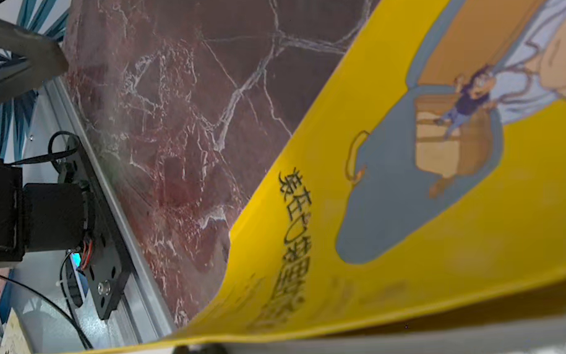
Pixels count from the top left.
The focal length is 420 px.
As seen in the photo, which lies farther from the camera: the surface at (249, 16) or the surface at (495, 86)?
Answer: surface at (249, 16)
Which one is closer up, the surface at (519, 104) or the surface at (355, 54)?
Answer: surface at (519, 104)
Camera distance of the surface at (34, 312) (mm)? A rough figure will do. Digits only.
Answer: 547
Could you estimate how far the surface at (7, 94) is from the camera (mm)? A rough figure will do. Digits only.
Answer: 172
How far from the camera would you say the surface at (54, 243) is (mm)? A rough figure will do. Digits only.
Answer: 371
